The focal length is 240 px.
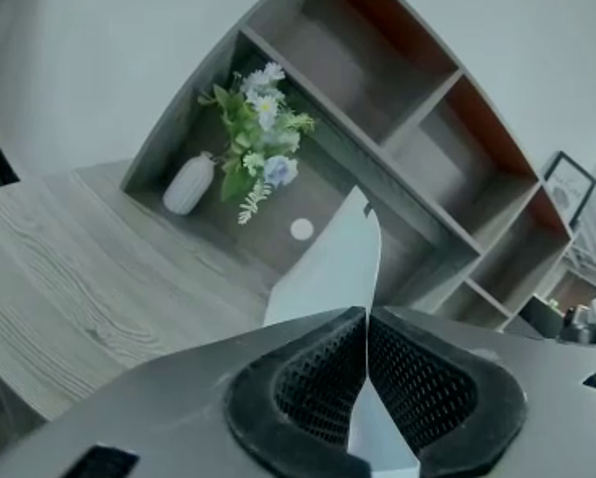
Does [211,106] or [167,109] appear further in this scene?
[211,106]

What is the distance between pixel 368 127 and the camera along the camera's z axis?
44.6 cm

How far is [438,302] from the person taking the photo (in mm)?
469

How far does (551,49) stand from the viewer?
0.30 m

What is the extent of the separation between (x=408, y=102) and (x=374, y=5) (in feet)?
0.66

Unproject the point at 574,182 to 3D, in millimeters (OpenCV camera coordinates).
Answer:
(766, -122, 399)

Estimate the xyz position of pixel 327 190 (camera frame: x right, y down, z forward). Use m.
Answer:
(0.062, -0.103, 0.512)

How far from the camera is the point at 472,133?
427mm

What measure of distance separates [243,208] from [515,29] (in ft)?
2.48

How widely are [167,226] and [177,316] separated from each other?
18.1 centimetres

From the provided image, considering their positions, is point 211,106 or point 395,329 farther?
point 211,106

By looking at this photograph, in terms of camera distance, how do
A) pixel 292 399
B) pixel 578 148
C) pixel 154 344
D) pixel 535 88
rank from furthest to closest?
pixel 578 148 > pixel 535 88 > pixel 154 344 > pixel 292 399

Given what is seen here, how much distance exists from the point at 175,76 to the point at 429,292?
0.72 m

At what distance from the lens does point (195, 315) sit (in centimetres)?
34.4

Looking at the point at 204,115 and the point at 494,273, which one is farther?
the point at 494,273

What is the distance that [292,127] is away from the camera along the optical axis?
331mm

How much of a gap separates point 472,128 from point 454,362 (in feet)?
1.84

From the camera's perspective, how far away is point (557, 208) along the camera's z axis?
365mm

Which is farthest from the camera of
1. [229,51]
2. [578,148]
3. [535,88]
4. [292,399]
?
[578,148]

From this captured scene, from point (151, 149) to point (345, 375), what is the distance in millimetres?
437

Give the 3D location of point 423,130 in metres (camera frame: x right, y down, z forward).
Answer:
(0.265, -0.232, 0.441)

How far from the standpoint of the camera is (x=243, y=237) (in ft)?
1.85

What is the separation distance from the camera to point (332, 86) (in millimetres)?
420
